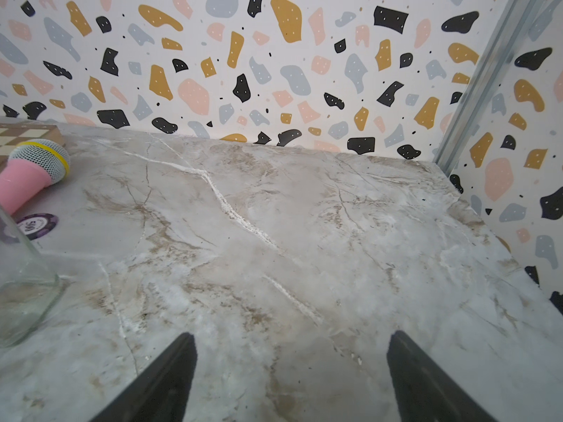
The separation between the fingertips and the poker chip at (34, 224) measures 12 in.
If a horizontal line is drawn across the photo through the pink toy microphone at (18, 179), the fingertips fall below it.
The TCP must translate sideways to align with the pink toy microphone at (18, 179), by 12 in to the left.
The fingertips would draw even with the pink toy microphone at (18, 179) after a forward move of 7 in.
